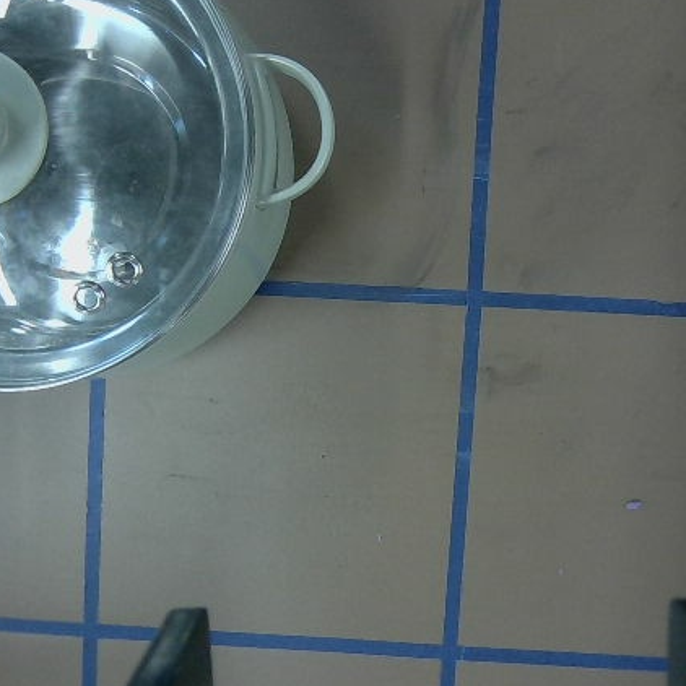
What's the sideways correction so the jaws line up with the pot located at <75, 182>?
Answer:
left: 0.159m
My camera shows the pot located at <75, 182>; should I move up or down in this frame to point straight at it?
Answer:
up
The pot located at <75, 182>: how far in front of the fingers, along the direction the hand points?
Answer:
about 0.217m
